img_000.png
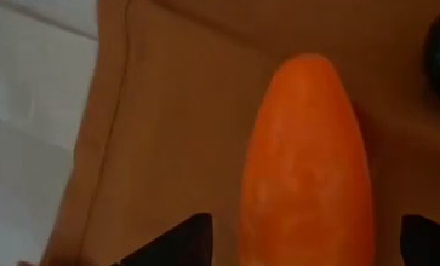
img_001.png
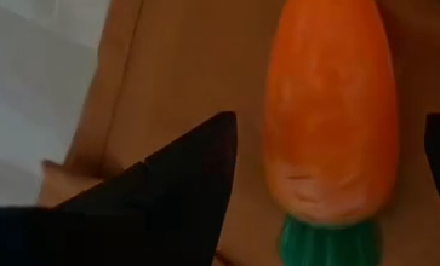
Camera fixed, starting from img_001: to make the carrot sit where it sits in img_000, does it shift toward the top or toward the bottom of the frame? toward the bottom
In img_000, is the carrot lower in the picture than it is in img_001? yes
